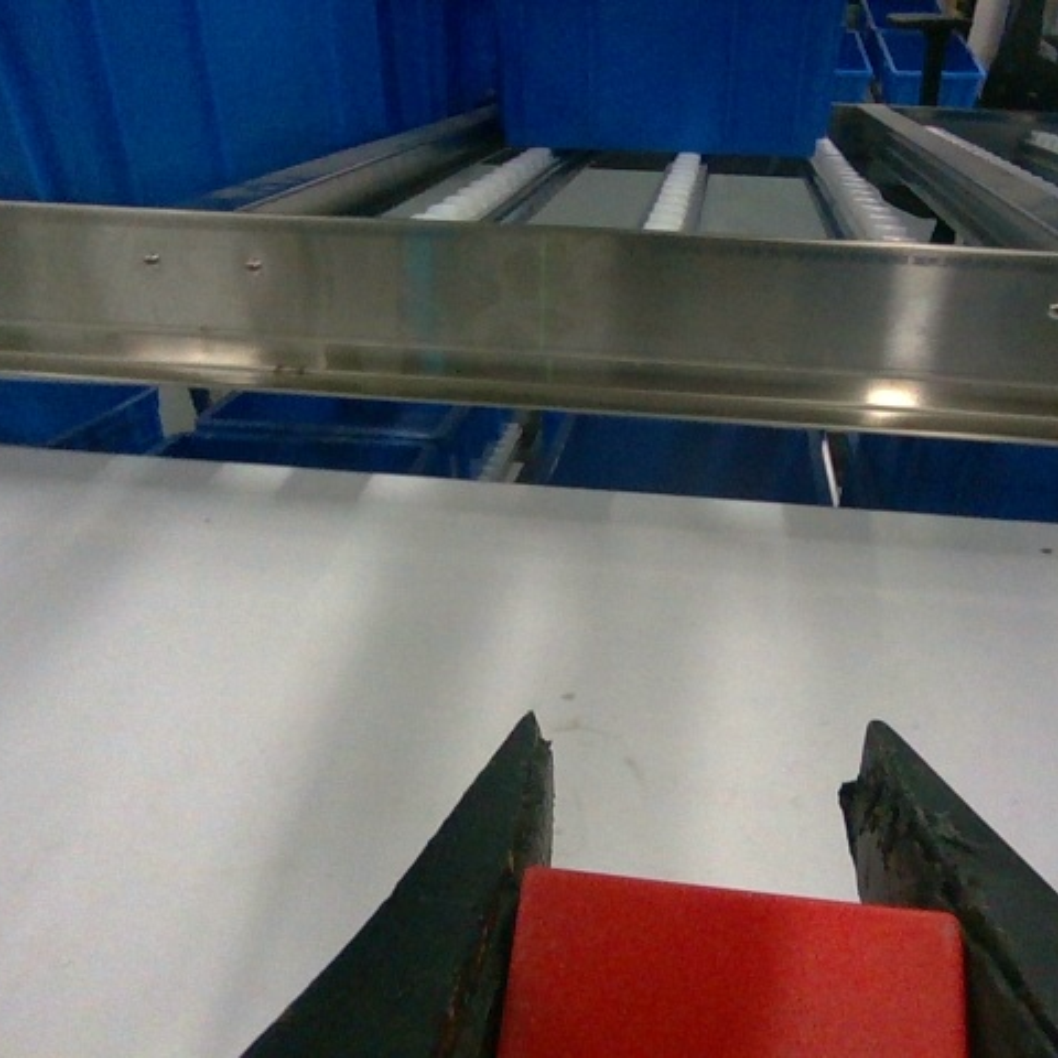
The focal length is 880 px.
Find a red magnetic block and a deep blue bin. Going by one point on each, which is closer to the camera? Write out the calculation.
Red magnetic block: at (638, 968), depth ≈ 6.4 cm
Deep blue bin: at (741, 71), depth ≈ 84.7 cm
Depths: 6.4 < 84.7
Closer to the camera: red magnetic block
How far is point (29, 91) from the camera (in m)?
0.44
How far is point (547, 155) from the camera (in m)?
0.89
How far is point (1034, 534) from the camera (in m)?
0.55
